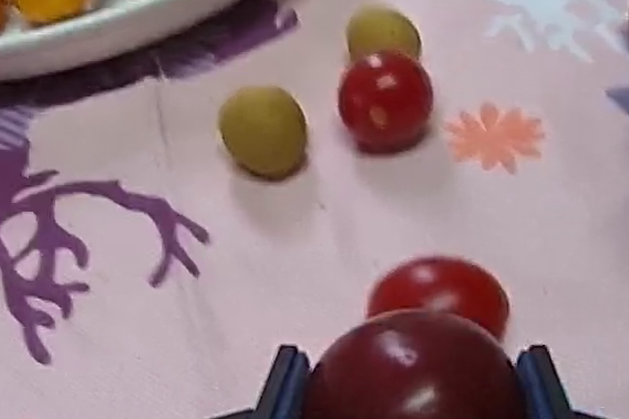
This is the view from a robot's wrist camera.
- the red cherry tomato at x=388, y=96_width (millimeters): 29
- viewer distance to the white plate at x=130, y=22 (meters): 0.218
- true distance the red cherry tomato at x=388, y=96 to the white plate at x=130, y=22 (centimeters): 9.6
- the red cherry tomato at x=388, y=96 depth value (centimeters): 20.5
